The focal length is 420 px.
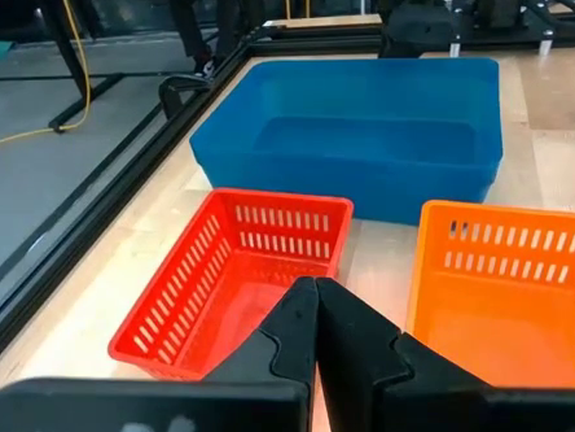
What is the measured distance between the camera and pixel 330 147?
0.457 metres

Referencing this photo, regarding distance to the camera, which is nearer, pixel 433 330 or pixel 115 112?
pixel 433 330

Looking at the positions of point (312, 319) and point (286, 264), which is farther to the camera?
point (286, 264)

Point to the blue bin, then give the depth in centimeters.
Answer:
(367,123), 48.3 centimeters

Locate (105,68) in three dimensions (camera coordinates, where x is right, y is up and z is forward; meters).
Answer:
(-1.458, 1.181, 3.287)

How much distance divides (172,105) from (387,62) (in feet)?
1.019

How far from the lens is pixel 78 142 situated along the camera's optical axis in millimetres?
2411

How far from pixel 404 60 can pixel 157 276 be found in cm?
33.0

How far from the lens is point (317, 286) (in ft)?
0.326

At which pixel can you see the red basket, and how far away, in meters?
(235, 279), 0.329 meters

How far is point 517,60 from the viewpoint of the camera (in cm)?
55.5

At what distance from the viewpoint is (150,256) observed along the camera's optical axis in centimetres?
36.7

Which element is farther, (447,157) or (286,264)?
(447,157)

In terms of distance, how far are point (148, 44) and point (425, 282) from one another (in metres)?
3.856

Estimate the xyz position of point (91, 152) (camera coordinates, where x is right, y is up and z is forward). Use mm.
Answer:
(-1103, 356, 2297)

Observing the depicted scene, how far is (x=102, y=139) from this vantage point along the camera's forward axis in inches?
93.86

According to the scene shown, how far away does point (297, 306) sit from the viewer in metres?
0.085

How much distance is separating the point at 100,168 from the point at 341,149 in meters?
1.956

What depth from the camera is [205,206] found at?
12.51 inches
